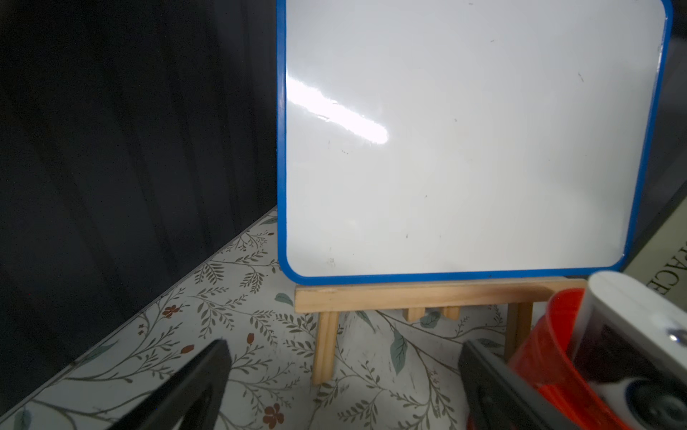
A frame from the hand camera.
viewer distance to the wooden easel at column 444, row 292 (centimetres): 17
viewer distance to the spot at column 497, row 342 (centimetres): 24
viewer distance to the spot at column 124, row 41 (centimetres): 21
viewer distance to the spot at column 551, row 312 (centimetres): 14
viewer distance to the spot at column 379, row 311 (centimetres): 26
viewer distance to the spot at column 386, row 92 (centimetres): 16
